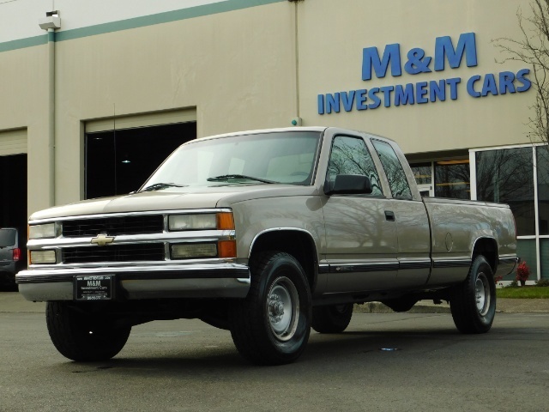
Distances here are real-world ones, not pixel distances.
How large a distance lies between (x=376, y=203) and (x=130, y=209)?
2511 mm

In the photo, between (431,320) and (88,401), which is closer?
(88,401)

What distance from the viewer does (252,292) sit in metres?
6.98

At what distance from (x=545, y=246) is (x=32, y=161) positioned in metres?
15.0

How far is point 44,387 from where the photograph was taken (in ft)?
21.3

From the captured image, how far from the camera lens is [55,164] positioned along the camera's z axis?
27250mm

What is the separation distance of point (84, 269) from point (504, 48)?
15.5 meters

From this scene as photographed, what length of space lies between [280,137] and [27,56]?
21.0 m

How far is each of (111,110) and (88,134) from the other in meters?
1.34

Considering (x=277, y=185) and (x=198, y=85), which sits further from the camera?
(x=198, y=85)

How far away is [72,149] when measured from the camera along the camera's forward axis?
27000 millimetres

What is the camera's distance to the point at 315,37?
23.2 m

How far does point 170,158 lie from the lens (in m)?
9.10

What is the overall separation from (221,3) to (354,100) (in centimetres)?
473

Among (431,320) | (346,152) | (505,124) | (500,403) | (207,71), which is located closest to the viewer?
(500,403)

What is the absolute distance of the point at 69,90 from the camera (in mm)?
27141

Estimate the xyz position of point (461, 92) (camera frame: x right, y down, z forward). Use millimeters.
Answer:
(4209, -2552, 21156)

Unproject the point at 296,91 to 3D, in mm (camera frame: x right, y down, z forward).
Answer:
(543, -2843, 23391)

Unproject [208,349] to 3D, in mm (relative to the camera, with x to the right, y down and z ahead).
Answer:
(-634, 1388, 9102)

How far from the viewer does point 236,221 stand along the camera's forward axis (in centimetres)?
691

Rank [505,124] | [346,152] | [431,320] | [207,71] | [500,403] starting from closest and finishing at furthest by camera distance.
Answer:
1. [500,403]
2. [346,152]
3. [431,320]
4. [505,124]
5. [207,71]

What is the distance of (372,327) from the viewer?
1190cm

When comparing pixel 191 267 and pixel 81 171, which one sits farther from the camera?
pixel 81 171
